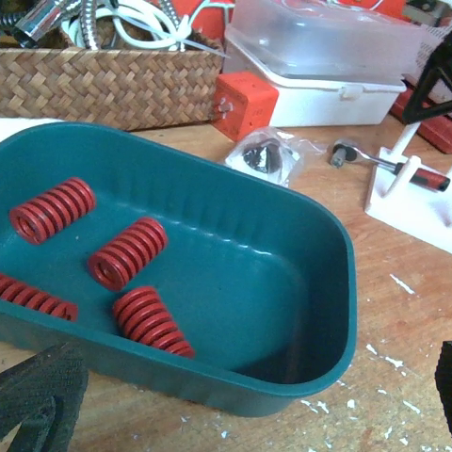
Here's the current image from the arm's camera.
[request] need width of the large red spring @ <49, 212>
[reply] About 2.8 centimeters.
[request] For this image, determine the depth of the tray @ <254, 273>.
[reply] It's roughly 29.9 centimeters from the lens.
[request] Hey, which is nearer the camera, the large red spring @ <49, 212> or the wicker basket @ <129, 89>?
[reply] Should be the large red spring.
